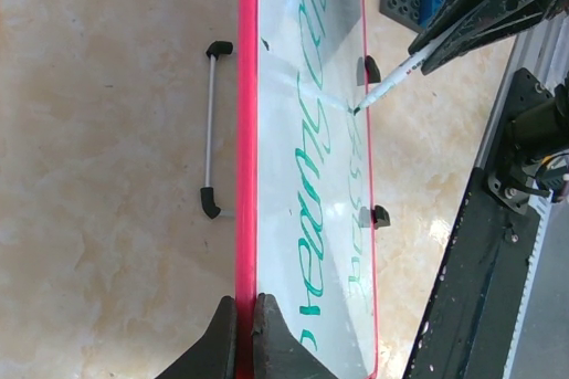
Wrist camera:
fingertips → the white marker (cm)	26
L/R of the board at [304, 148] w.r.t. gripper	right
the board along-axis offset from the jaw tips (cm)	9
